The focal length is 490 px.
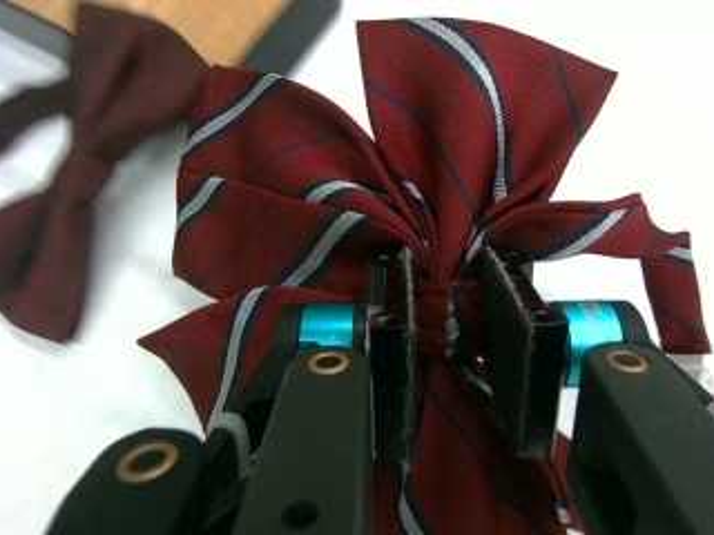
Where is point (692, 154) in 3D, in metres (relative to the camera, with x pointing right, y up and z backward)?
(0.135, 0.045, -0.183)

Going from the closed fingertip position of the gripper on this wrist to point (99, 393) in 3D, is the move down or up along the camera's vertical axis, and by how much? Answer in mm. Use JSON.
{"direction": "down", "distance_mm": 37}

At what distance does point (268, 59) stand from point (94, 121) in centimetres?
6.8

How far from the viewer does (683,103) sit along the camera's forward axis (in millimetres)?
191

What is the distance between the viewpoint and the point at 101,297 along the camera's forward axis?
0.192 metres

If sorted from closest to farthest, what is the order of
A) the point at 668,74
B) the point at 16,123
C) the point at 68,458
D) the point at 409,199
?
the point at 409,199 → the point at 68,458 → the point at 668,74 → the point at 16,123

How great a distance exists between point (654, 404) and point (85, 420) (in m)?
0.181

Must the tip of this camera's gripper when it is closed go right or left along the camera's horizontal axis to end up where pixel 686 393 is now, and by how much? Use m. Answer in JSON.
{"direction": "right", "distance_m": 0.024}

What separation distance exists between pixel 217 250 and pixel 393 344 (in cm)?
6.5

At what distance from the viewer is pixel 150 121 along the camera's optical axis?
176mm

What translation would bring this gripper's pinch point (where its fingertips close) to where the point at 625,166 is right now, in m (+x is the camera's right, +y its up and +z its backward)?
(0.089, 0.049, -0.074)

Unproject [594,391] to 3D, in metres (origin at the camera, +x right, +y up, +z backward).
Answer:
(0.033, -0.017, -0.064)

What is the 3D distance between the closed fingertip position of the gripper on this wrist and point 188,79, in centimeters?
12.4

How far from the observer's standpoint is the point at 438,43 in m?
0.087

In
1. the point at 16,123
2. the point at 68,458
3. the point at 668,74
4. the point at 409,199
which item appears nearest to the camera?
the point at 409,199

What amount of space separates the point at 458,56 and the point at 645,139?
14.2cm

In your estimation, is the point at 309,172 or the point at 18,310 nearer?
the point at 309,172

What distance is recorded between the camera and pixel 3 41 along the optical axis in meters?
0.246

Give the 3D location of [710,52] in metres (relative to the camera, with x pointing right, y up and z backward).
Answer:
(0.155, 0.094, -0.198)

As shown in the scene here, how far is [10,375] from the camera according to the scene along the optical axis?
0.610 ft

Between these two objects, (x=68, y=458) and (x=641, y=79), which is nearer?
(x=68, y=458)

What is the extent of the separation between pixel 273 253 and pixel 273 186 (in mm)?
16

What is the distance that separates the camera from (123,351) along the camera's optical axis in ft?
0.601

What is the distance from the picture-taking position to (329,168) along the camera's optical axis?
106mm

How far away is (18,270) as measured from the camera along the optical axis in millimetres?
188
